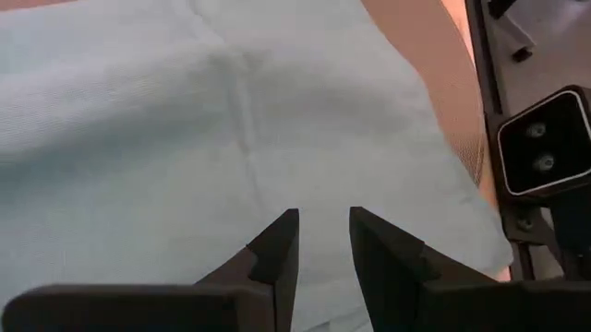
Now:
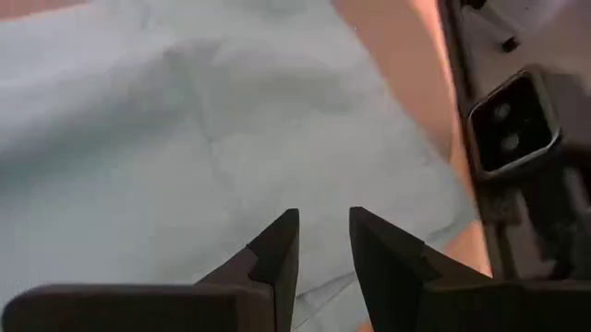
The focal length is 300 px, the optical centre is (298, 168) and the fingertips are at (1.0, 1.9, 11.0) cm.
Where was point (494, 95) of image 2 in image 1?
[527, 112]
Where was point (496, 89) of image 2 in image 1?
[530, 106]
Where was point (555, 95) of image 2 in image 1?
out of view
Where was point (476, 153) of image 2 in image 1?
[503, 171]
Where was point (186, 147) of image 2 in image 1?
[221, 154]
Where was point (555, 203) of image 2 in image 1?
[587, 226]
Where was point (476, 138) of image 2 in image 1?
[505, 156]
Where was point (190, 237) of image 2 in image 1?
[212, 244]
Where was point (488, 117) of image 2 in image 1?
[519, 133]
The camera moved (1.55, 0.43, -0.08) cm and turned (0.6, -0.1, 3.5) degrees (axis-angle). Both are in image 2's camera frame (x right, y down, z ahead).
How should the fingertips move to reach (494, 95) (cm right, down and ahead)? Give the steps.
Match in image 1: (527, 112)
Lens distortion: small
With the camera's turn undone = (527, 112) rotated by (-0.6, 0.1, -3.5) degrees = (524, 101)
Disparity in x = 524 − 494 = 30 px
Pixels from centre = 524 − 298 = 226 px
Depth = (focal length × move right − pixels from centre × move ahead) ÷ disparity = (300 × 1.55 − 226 × (-0.08)) ÷ 30 = (465 − (-18.08)) ÷ 30 = 483.08 ÷ 30 = 16.1 cm
Right of the camera ≈ 10.7 cm
Down from the camera ≈ -4.0 cm
Offset = (right, down, depth) − fingertips = (10.7, -4.0, 16.1) − (1.0, 1.9, 11.0) = (9.7, -5.9, 5.1) cm
Between the fingers? no
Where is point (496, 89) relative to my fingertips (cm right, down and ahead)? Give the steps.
Match in image 1: (530, 106)
Lens distortion: small
With the camera's turn undone = (530, 106) rotated by (-0.6, 0.1, -3.5) degrees = (526, 95)
Disparity in x = 526 − 496 = 30 px
Pixels from centre = 526 − 298 = 228 px
Depth = (focal length × move right − pixels from centre × move ahead) ÷ disparity = (300 × 1.55 − 228 × (-0.08)) ÷ 30 = (465 − (-18.24)) ÷ 30 = 483.24 ÷ 30 = 16.1 cm
Right of the camera ≈ 10.8 cm
Down from the camera ≈ -4.3 cm
Offset = (right, down, depth) − fingertips = (10.8, -4.3, 16.1) − (1.0, 1.9, 11.0) = (9.8, -6.2, 5.1) cm
Between the fingers? no
